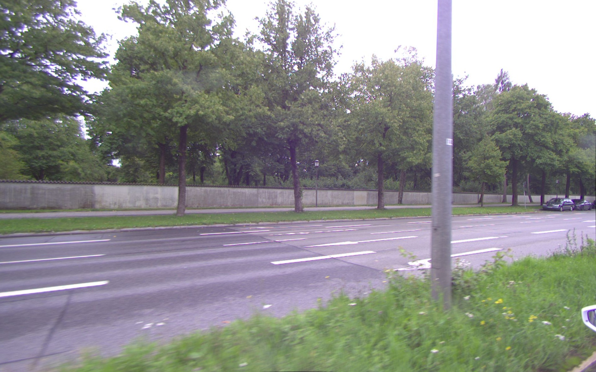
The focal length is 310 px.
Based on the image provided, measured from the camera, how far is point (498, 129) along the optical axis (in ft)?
128

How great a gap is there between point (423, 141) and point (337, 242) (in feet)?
50.6

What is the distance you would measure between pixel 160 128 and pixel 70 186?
1182 centimetres

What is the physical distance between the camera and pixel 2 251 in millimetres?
7555

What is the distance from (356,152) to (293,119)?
35.9 ft

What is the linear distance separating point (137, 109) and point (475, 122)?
26878 mm

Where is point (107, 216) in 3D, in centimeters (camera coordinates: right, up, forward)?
(-954, -135, 1512)

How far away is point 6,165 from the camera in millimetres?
23631

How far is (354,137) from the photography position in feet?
78.0

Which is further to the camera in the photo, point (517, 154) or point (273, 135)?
point (517, 154)

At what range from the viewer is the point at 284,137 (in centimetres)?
1856

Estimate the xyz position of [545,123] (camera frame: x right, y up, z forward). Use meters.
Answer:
(29.00, 7.34, 36.20)

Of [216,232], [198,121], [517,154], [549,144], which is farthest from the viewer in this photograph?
[517,154]

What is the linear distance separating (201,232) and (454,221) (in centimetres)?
1315

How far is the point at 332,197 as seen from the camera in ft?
119

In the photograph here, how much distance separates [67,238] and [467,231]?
46.8ft

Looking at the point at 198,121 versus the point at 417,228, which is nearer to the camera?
the point at 417,228

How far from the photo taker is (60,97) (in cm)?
1249

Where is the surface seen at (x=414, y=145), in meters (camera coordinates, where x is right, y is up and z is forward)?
(8.19, 2.92, 21.95)

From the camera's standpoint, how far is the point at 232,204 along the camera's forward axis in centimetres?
2445

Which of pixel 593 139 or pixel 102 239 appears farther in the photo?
pixel 593 139

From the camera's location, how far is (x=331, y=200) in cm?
3623

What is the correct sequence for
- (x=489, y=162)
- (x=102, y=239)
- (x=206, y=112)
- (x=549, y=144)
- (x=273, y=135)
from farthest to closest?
(x=549, y=144), (x=489, y=162), (x=273, y=135), (x=206, y=112), (x=102, y=239)
